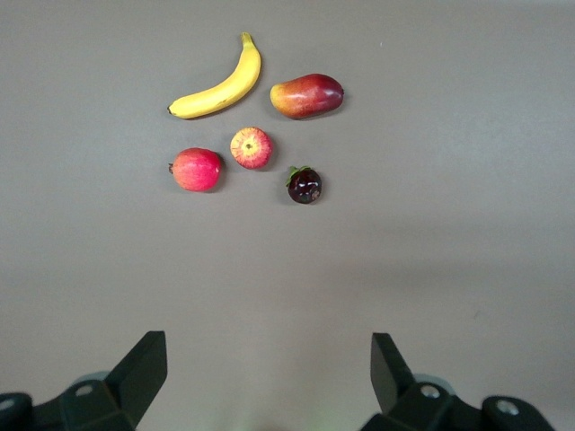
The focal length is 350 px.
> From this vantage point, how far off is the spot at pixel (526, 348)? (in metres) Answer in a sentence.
The estimated depth of the spot at pixel (526, 348) from the camera is 0.665 m.
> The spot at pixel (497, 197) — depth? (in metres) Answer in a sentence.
The scene depth at the spot at pixel (497, 197) is 0.629 m.
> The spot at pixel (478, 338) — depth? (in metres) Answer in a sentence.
Seen from the camera, the spot at pixel (478, 338) lies at a depth of 0.665 m.
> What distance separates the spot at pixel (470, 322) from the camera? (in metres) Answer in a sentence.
Seen from the camera, the spot at pixel (470, 322) lies at a depth of 0.661 m.
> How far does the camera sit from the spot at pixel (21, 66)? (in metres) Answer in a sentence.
The spot at pixel (21, 66) lies at roughly 0.624 m from the camera.
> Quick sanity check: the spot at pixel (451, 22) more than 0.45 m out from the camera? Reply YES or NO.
YES
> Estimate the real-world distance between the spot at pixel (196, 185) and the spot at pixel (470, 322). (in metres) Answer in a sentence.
The estimated distance from the spot at pixel (470, 322) to the spot at pixel (196, 185) is 0.568 m.
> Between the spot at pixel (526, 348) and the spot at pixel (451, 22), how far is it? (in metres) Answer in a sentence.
Measured in 3D, the distance from the spot at pixel (451, 22) to the spot at pixel (526, 348) is 0.619 m.
